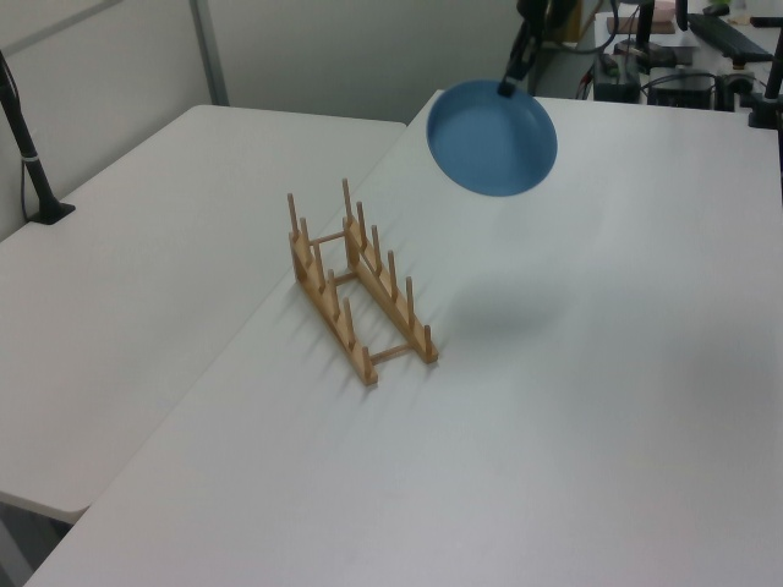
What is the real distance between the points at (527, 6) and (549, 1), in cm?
3.0
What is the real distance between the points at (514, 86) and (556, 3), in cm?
15.1
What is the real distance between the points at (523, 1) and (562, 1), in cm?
5.5
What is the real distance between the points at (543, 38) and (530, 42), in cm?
3.0
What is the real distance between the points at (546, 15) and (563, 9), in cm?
2.3
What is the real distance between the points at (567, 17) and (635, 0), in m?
0.15
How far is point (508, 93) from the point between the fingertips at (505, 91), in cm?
1.5
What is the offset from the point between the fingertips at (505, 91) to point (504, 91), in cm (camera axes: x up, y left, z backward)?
-0.4, 0.4, 1.5
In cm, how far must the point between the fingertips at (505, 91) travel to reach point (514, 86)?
2.1
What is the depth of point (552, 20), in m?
1.00
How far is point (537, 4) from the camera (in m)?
0.99
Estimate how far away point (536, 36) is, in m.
1.02
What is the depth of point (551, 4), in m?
0.99
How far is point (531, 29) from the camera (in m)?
1.02
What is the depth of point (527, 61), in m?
1.03
